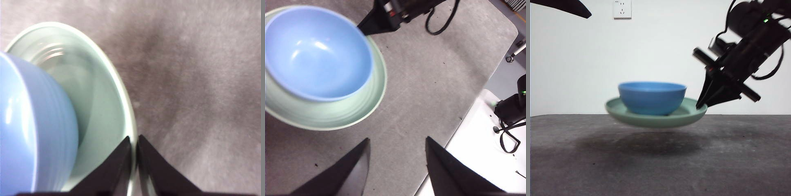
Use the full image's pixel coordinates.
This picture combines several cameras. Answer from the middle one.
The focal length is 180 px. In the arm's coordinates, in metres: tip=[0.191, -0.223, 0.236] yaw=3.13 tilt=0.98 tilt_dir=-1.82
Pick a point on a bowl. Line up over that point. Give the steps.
Bowl: pixel (316, 50)
Spot straight below the gripper: (355, 187)
Offset right in the picture ≈ -0.094 m
Offset up in the picture ≈ 0.176 m
Picture right, in the arm's axes = (cos(yaw), sin(yaw)) = (cos(3.13), sin(3.13)) = (-1.000, 0.012)
Picture up, in the arm's axes = (-sin(yaw), cos(yaw)) = (-0.012, -1.000)
Move = offset right × picture right + offset up × picture up = -0.094 × (-1.000, 0.012) + 0.176 × (-0.012, -1.000) = (0.092, -0.177) m
New position = tip + move = (0.191, -0.223) + (0.092, -0.177) = (0.283, -0.400) m
Distance to move = √(0.092² + (-0.177)²) = 0.199 m
Already lined up (within 0.02 m)? 0.199 ≥ 0.02, so no
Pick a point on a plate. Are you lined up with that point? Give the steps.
Plate: pixel (342, 115)
Spot straight below the gripper: (355, 187)
Offset right in the picture ≈ -0.038 m
Offset up in the picture ≈ 0.090 m
Picture right, in the arm's axes = (cos(yaw), sin(yaw)) = (cos(3.13), sin(3.13)) = (-1.000, 0.012)
Picture up, in the arm's axes = (-sin(yaw), cos(yaw)) = (-0.012, -1.000)
Move = offset right × picture right + offset up × picture up = -0.038 × (-1.000, 0.012) + 0.090 × (-0.012, -1.000) = (0.037, -0.090) m
New position = tip + move = (0.191, -0.223) + (0.037, -0.090) = (0.228, -0.313) m
Distance to move = √(0.037² + (-0.090)²) = 0.097 m
Lined up (within 0.02 m)? 0.097 ≥ 0.02, so no
